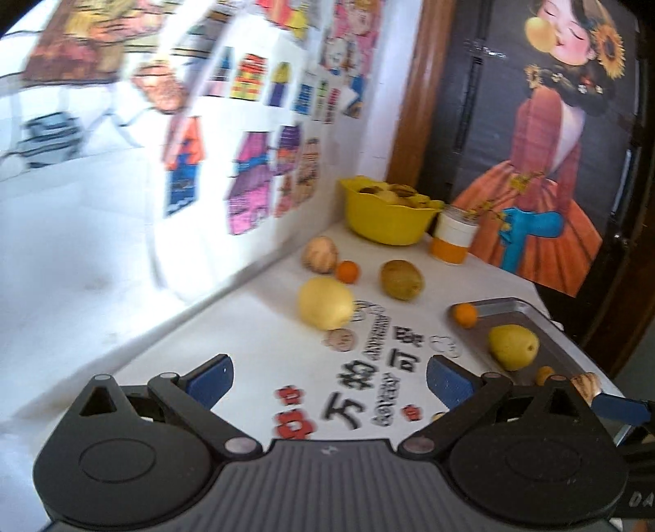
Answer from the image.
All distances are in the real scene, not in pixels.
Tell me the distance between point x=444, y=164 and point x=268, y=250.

68.8 cm.

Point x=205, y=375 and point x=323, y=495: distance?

8.2 cm.

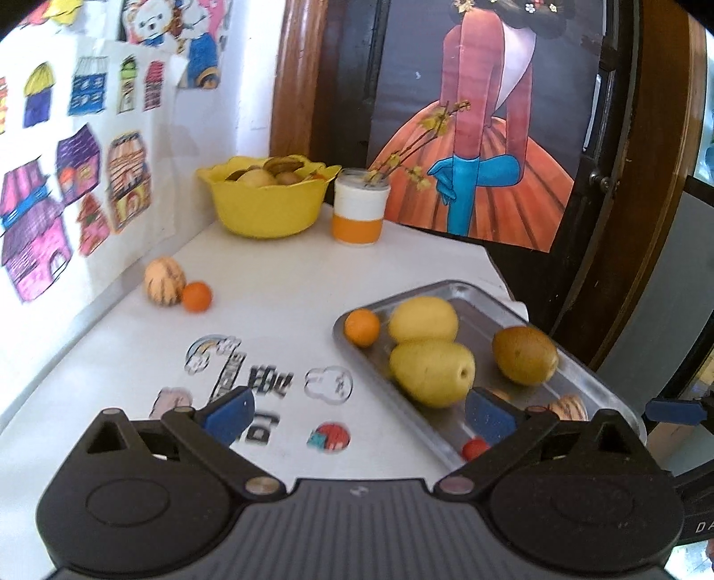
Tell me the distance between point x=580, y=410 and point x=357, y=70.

78.7 cm.

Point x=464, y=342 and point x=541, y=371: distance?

9.1 cm.

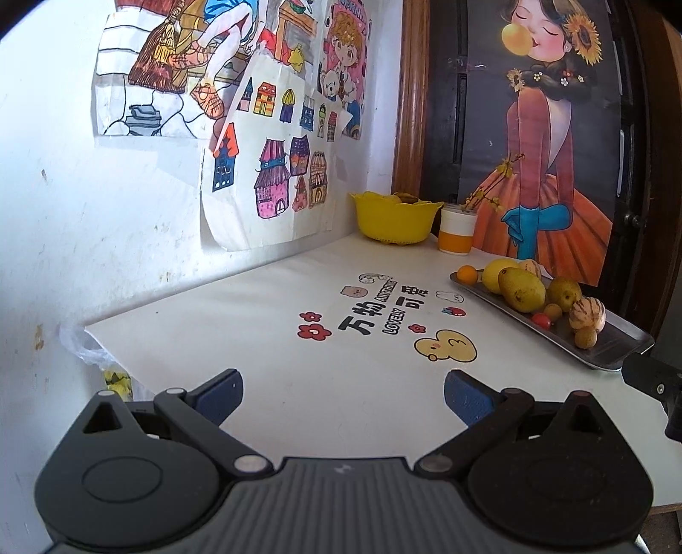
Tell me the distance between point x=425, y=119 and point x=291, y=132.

46.6 cm.

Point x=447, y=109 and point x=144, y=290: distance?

99.5 cm.

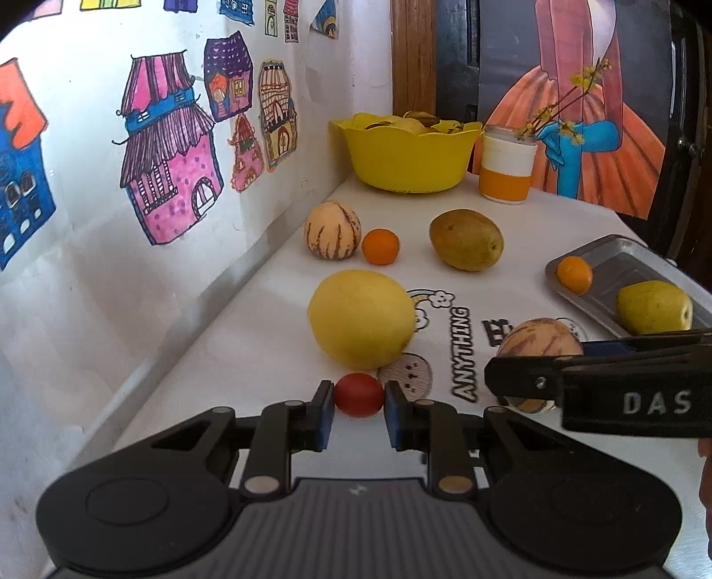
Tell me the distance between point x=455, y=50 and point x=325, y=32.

42.1 cm.

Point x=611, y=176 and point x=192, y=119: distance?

95.5 cm.

